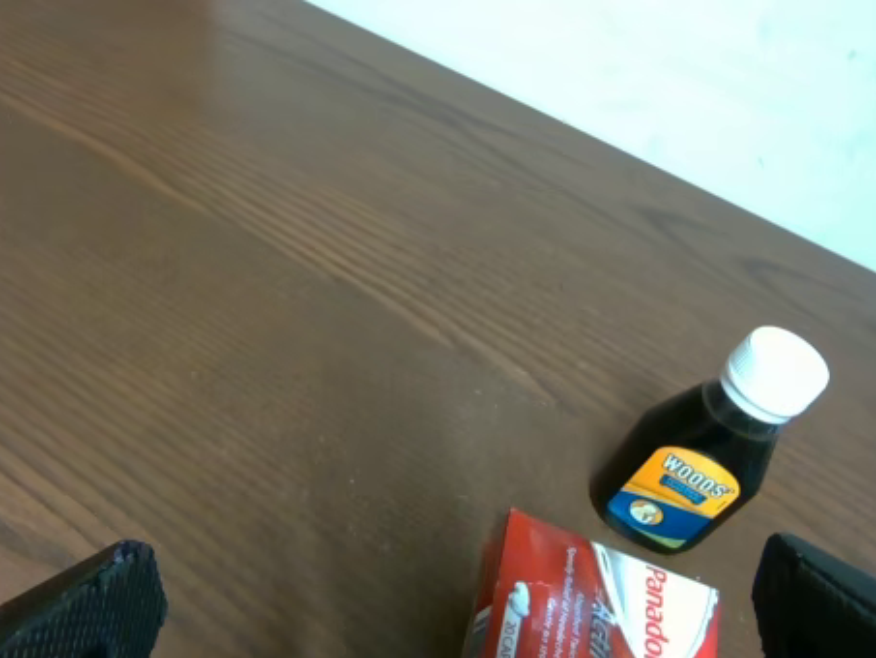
Given the red box at (596, 626) and the white cap at (776, 376), the object more distant from the gripper's fingertips is the white cap.
Compared with the jaws, the bottle is further to the right in the image.
Looking at the image, the bottle is positioned relative to the white cap at (776, 376) in this vertical direction: down.
